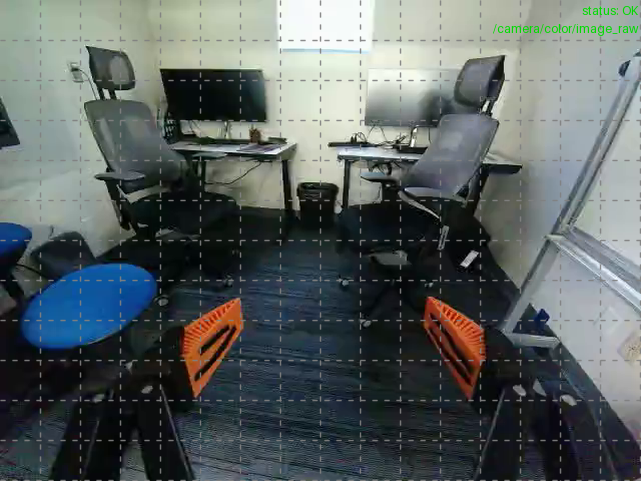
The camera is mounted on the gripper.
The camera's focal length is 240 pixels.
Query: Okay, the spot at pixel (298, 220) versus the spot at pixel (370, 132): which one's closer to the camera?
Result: The spot at pixel (370, 132)
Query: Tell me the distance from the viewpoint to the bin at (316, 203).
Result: 217 cm
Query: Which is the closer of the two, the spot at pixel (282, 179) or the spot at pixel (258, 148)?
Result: The spot at pixel (258, 148)
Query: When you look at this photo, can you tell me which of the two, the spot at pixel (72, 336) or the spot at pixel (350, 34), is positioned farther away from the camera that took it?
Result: The spot at pixel (350, 34)
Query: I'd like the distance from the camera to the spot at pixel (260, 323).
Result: 132 cm
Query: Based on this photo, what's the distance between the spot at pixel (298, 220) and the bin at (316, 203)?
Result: 39 cm
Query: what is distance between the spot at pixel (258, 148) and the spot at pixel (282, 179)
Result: 53 cm
